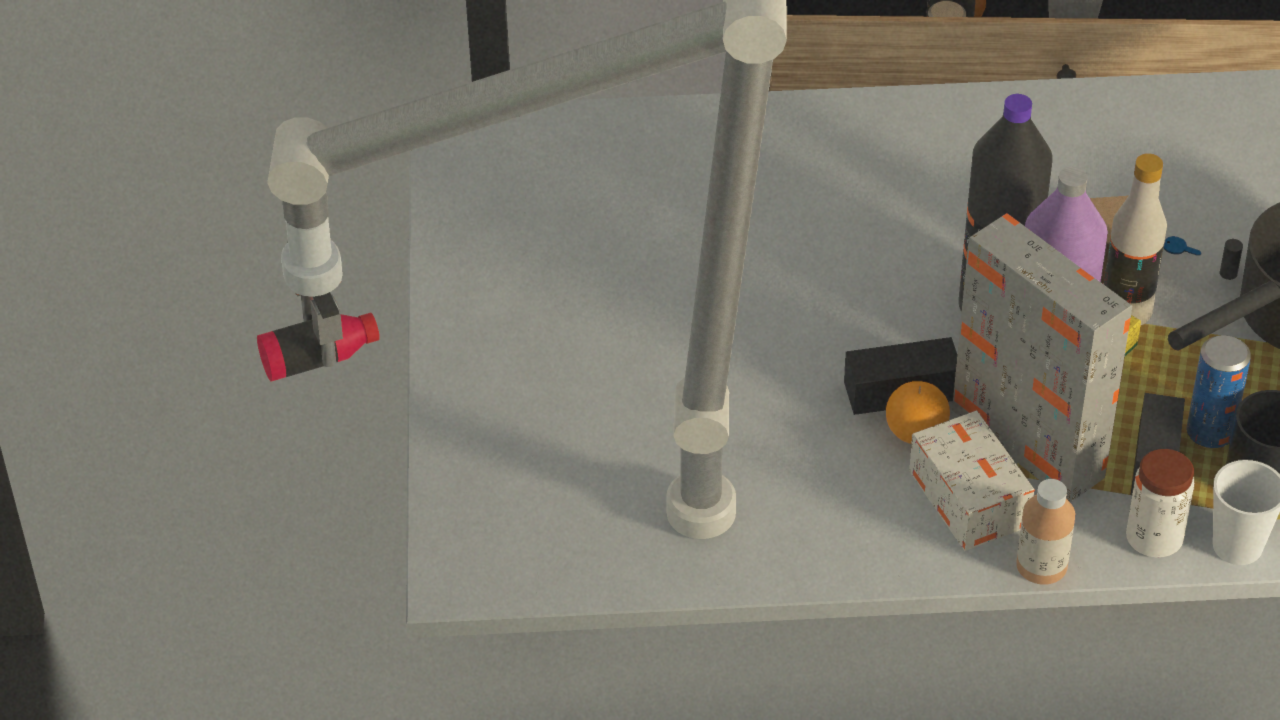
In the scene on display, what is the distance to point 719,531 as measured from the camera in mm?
3127

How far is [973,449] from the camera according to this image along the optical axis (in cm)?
313.1

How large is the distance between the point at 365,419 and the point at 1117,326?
1.493m

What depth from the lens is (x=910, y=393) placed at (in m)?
3.187

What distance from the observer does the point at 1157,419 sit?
3.165 meters

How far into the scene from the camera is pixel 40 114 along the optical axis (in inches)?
182.52

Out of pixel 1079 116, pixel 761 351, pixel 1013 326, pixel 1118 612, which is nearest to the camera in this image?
pixel 1013 326

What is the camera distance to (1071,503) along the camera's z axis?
3.160 meters

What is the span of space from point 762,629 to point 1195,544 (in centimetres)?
92.0

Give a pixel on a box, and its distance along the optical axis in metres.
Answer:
(1040, 354), 3.056 metres

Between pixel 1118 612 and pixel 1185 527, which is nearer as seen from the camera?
pixel 1185 527

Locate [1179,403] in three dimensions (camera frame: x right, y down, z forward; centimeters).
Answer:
(59.1, 4.8, 318.0)

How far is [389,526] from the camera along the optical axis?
13.275 feet

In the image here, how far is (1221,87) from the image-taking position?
3615mm

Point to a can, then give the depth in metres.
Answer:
[1217, 391], 3.137 metres

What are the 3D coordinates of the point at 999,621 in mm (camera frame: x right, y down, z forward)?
(485, 353, 3919)

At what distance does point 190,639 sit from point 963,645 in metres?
1.040

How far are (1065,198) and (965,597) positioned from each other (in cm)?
43.5

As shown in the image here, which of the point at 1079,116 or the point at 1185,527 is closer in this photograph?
the point at 1185,527
